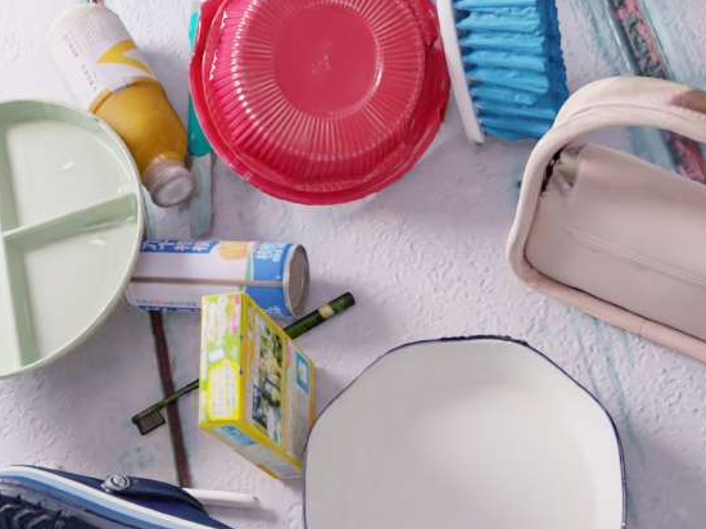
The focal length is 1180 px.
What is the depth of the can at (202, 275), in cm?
86.1
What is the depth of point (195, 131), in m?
0.93
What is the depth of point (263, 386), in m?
0.76
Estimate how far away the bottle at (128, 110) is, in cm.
92.8
